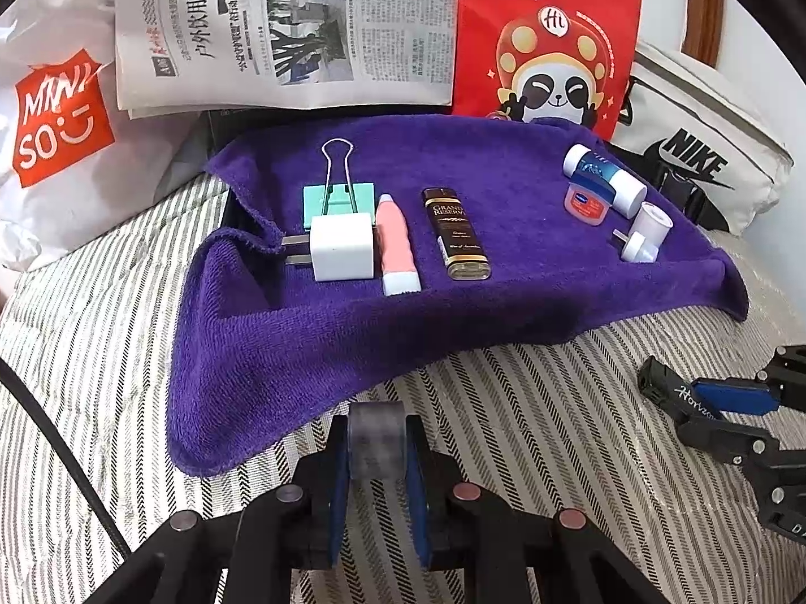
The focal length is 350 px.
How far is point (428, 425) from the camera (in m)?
0.13
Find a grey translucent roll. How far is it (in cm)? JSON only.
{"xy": [375, 455], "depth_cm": 10.9}
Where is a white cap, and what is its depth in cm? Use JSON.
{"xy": [638, 249], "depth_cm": 16.9}
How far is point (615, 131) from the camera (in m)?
0.29
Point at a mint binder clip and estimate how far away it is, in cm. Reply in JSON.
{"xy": [330, 200], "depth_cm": 18.5}
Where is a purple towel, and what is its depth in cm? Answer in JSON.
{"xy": [381, 331], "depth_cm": 11.8}
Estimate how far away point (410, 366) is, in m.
0.14
